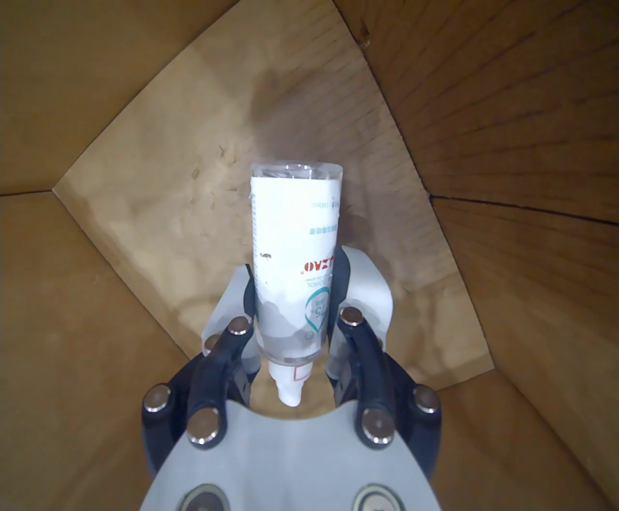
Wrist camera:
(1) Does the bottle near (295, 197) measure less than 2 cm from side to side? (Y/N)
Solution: N.
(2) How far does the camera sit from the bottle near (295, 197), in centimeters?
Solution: Approx. 9.0 cm.
